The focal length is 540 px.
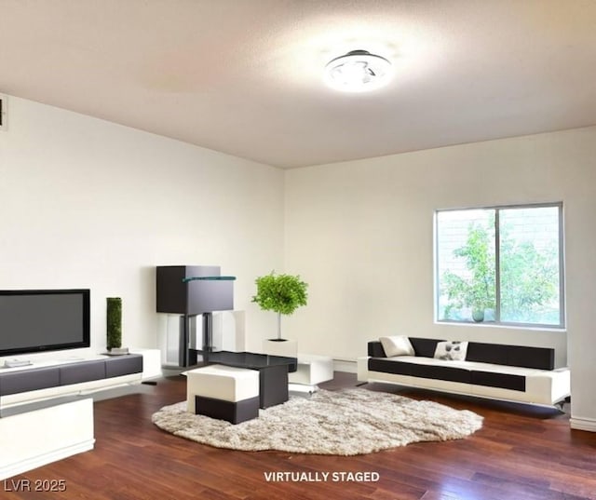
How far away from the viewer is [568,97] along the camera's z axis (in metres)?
5.06

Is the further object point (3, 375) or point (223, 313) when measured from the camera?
point (223, 313)

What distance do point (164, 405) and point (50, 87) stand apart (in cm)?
321

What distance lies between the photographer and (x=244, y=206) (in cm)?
795

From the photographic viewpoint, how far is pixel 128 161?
6246mm

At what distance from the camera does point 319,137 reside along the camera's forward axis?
21.7 ft

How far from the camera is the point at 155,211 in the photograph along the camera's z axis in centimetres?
658

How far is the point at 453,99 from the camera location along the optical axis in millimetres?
5102

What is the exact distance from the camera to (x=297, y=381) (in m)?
6.15

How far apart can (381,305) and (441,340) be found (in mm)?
1102

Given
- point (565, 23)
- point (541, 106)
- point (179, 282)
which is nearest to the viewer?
point (565, 23)

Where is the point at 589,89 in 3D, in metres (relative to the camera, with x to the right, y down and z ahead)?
(2.63, -1.45, 4.84)

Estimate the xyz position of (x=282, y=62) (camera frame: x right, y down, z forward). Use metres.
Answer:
(-0.12, -1.46, 4.20)

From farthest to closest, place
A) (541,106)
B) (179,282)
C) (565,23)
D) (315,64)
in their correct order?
(179,282) → (541,106) → (315,64) → (565,23)

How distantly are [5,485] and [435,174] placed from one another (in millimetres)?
5874

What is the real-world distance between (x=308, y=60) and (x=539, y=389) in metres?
3.73

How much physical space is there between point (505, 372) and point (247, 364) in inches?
103

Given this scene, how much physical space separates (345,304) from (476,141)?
9.58ft

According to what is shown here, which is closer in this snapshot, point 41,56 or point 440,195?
point 41,56

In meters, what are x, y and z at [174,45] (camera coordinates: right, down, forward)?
(-0.89, -1.48, 3.88)

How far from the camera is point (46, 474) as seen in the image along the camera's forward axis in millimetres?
3537

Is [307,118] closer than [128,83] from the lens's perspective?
No

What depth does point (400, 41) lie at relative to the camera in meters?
3.80
